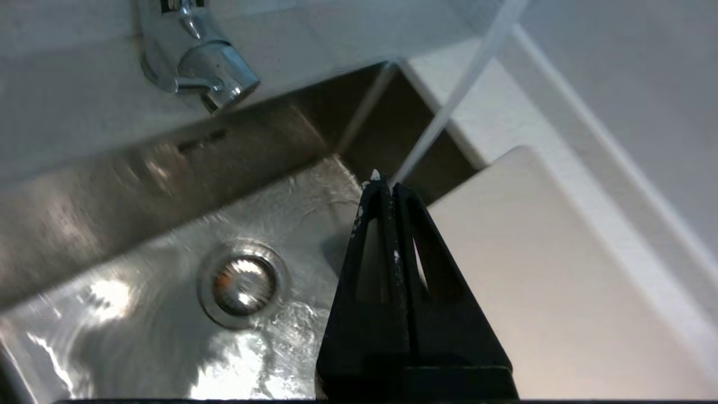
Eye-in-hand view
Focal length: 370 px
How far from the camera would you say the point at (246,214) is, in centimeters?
approximately 52 centimeters

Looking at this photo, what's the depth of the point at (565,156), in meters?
approximately 0.51 meters

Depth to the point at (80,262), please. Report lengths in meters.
approximately 0.38 meters

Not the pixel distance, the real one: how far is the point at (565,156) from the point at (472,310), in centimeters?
approximately 52 centimeters

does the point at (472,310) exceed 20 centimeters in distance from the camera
no

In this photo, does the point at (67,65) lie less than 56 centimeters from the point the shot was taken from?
yes

